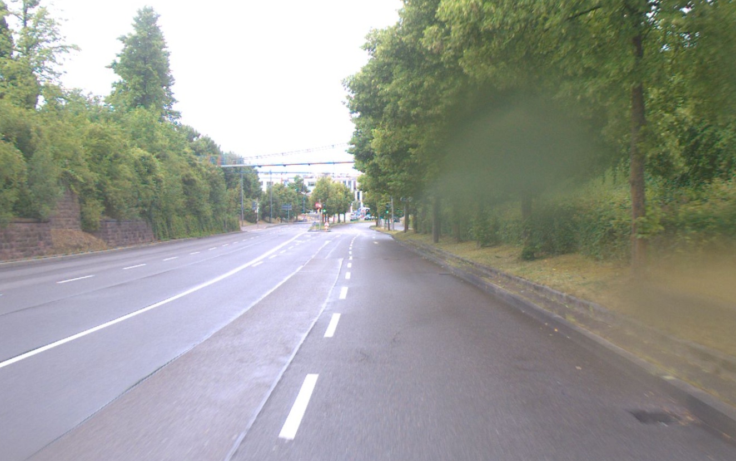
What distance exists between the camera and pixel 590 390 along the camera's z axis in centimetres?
822

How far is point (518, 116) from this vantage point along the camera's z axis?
69.7 feet

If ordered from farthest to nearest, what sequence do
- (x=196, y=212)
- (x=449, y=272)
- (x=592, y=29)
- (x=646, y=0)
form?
(x=196, y=212) > (x=449, y=272) > (x=592, y=29) > (x=646, y=0)

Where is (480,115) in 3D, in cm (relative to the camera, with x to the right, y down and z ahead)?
(306, -297, 2424)

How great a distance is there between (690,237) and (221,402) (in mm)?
8337

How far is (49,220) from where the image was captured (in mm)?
32677

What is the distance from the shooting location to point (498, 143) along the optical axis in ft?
70.1

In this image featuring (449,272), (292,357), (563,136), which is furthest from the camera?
(449,272)

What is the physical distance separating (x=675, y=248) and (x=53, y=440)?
11.2m

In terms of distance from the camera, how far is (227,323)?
13.6 m

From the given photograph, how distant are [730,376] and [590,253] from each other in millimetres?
12702

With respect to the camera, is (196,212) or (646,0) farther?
(196,212)

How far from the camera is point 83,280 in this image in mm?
22617

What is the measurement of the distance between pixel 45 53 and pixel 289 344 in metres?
28.7

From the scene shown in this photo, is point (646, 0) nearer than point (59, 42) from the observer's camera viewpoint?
Yes

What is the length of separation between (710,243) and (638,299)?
161 centimetres

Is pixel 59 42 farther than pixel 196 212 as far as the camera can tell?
No

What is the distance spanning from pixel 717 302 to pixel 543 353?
7.65 feet

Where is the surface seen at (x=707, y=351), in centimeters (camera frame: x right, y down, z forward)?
(324, 109, 840)

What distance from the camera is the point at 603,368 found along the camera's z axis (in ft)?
31.1

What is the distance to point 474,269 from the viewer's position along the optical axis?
83.4ft

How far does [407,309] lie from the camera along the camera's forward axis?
51.0 feet

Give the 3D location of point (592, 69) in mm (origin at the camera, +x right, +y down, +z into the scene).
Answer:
(3342, -2272, 13157)
